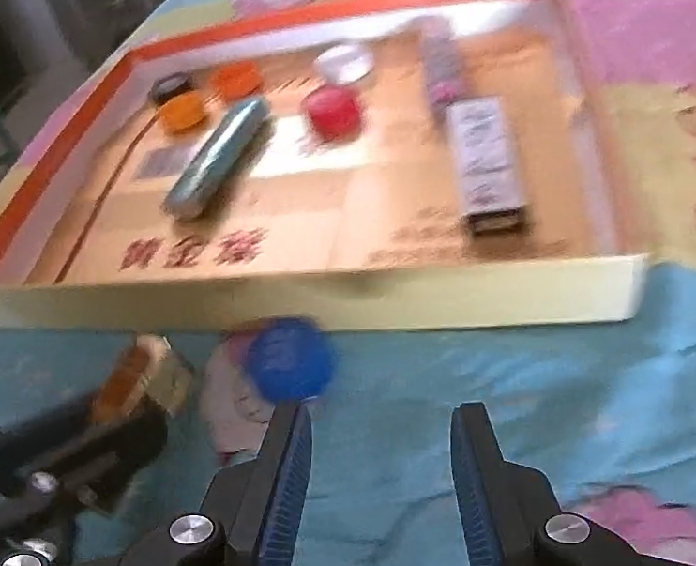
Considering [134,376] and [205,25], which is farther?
[205,25]

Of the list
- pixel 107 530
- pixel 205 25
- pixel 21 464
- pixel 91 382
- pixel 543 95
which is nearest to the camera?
pixel 21 464

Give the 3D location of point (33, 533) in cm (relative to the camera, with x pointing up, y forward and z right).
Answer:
(-6.0, 11.6, -7.7)

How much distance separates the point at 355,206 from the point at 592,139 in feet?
0.347

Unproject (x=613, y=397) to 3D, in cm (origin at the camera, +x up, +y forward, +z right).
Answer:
(-3.6, 16.3, 8.1)

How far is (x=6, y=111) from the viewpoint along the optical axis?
2.340 meters

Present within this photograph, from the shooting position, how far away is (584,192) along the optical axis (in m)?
0.220

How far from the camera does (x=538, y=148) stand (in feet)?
0.801

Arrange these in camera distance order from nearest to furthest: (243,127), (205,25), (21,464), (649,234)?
(21,464), (649,234), (243,127), (205,25)

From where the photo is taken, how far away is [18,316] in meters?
0.248

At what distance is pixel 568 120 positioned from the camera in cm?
25.1

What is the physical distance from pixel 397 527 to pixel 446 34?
25.2cm

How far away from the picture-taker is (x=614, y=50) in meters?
0.291

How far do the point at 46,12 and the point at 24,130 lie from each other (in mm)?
697

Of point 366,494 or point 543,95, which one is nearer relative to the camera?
point 366,494

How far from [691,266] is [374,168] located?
0.472 ft

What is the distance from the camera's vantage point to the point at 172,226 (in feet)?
0.897

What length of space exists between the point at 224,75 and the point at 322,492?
10.93 inches

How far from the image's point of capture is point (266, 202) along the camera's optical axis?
0.871 ft

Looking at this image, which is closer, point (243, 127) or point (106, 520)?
point (106, 520)

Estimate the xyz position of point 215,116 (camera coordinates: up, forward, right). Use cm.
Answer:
(9.9, 33.3, -8.1)

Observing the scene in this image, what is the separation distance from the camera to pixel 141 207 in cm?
29.1

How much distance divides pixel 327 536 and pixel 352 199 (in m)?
0.143
